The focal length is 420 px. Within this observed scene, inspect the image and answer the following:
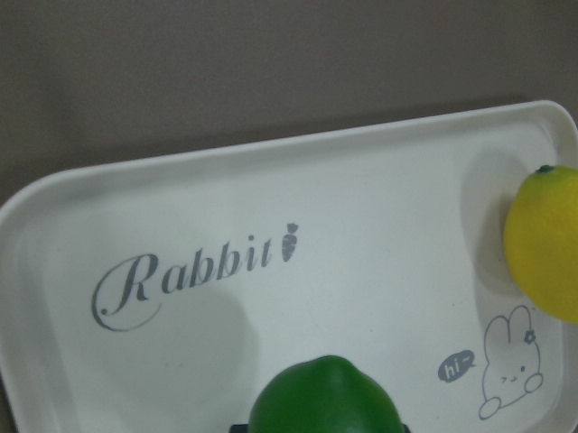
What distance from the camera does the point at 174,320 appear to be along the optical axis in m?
0.167

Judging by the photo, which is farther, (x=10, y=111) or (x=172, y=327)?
(x=172, y=327)

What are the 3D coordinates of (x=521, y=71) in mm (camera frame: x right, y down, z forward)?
(136, -86, 245)

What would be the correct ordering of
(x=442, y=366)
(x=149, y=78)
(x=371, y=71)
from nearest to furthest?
(x=149, y=78) < (x=371, y=71) < (x=442, y=366)

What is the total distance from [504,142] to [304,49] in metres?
0.133

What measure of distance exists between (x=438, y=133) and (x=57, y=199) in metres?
0.177

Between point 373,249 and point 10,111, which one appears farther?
point 373,249

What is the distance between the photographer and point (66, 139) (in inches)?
5.77

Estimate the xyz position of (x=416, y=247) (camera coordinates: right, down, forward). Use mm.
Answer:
(66, 15, 218)

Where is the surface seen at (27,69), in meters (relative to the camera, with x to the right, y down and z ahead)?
(-0.088, -0.050, 0.140)

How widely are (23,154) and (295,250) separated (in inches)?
4.31

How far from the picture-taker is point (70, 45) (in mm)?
145

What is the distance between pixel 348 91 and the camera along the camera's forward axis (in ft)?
0.639

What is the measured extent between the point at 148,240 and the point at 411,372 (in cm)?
15.3

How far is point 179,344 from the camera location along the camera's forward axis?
0.552ft

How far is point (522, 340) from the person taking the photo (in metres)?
0.262

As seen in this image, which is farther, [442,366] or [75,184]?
[442,366]

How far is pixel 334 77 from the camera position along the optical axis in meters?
0.191

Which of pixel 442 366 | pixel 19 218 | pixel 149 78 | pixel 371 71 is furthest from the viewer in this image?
pixel 442 366

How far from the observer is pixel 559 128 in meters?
0.251

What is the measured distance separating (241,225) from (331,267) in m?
0.049

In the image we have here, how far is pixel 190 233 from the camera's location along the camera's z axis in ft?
0.547

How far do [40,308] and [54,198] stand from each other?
0.039m
